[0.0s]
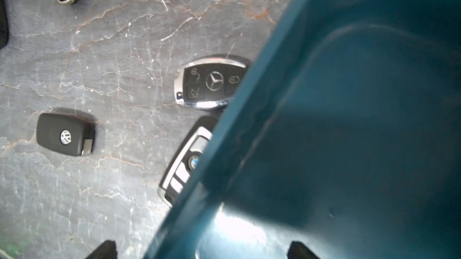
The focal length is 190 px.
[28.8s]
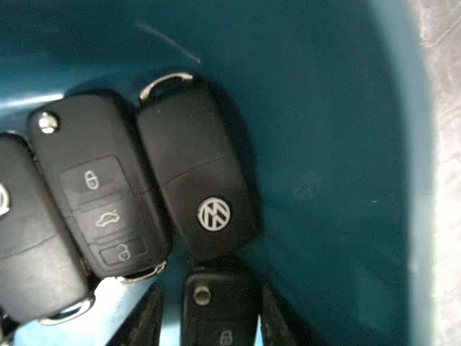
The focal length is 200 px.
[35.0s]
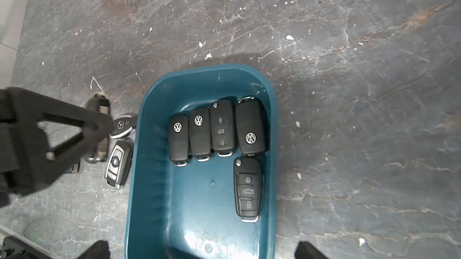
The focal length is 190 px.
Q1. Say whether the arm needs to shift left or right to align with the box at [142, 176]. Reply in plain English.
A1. From what I can see, left.

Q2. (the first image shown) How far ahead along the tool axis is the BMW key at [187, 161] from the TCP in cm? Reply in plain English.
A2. 5.9 centimetres forward.

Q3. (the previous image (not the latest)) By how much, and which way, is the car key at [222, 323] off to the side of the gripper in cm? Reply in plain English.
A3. Roughly 0.3 centimetres right for the car key at [222, 323].

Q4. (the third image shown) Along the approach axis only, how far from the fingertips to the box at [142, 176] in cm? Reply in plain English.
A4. Estimated 13.8 centimetres.

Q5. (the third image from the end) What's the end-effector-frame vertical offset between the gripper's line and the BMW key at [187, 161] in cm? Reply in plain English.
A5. 1.1 centimetres up.

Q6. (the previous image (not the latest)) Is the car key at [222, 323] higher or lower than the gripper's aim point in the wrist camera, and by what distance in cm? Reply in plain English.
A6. Move 0.2 centimetres down.

